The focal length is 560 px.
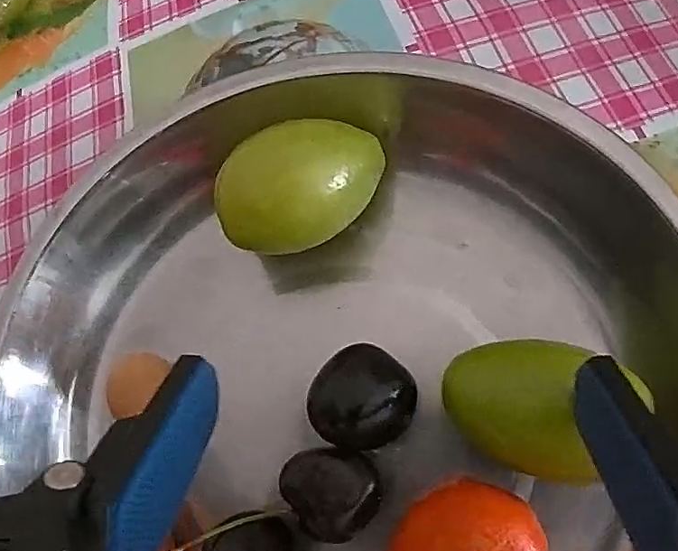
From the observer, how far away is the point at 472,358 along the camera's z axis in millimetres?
139

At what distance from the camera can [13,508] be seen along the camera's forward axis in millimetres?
70

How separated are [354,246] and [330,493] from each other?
0.079 m

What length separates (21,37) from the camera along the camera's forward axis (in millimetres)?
252

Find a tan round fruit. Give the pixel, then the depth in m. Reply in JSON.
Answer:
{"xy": [137, 382], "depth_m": 0.159}

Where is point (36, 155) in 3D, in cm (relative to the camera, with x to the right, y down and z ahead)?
(-13.8, -5.0, 22.0)

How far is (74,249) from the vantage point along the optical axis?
172 millimetres

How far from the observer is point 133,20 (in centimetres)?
23.0

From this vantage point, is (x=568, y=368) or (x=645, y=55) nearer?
(x=568, y=368)

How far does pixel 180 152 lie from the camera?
174mm

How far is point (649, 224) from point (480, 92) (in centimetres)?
6.2

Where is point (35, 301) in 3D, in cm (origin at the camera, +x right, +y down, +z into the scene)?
(-10.2, 1.1, 16.6)

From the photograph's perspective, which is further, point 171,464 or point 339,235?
point 339,235

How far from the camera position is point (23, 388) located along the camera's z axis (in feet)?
0.533

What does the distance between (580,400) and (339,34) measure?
0.166m

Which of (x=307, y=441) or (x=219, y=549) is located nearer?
(x=219, y=549)

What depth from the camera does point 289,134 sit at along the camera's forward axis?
158 mm
